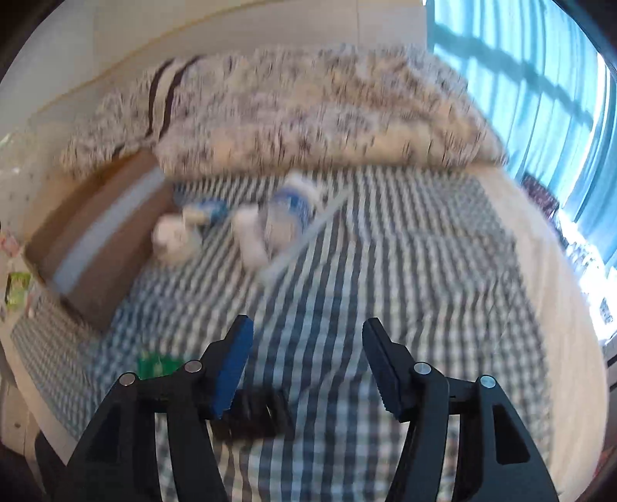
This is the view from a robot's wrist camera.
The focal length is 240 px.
- closer one (point (412, 274), point (273, 154)): Point (412, 274).
- point (438, 334) depth from viewpoint: 21.2 centimetres.
- point (317, 121) → point (157, 110) length: 63.8 centimetres.
- point (157, 110) depth from viewpoint: 59.8 centimetres.
- depth at point (317, 121): 42.3 centimetres.
- depth to point (456, 329): 21.3 centimetres.
- point (456, 329)–point (273, 154) distance: 41.9 centimetres.
